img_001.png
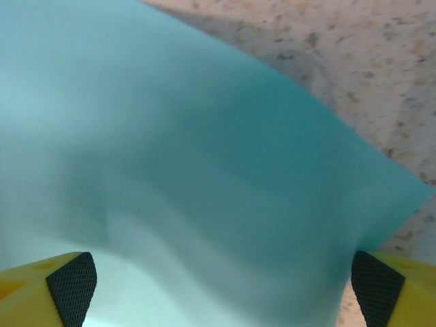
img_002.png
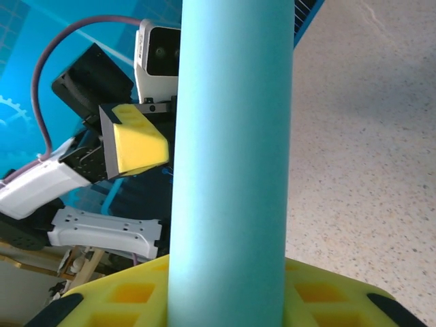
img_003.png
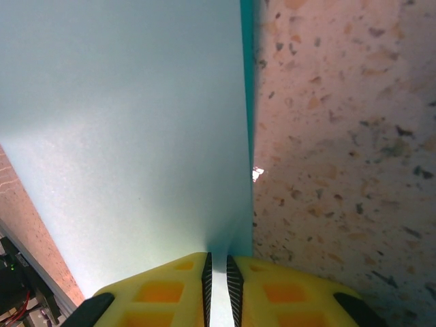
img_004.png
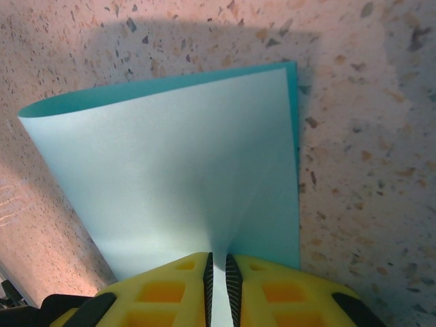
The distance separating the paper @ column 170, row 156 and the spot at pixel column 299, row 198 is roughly 0.04 m.
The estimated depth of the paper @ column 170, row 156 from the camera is 0.08 m.
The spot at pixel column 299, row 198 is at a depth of 0.07 m.
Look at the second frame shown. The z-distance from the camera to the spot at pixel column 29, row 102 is 0.64 m.
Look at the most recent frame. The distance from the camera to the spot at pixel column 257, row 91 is 0.06 m.
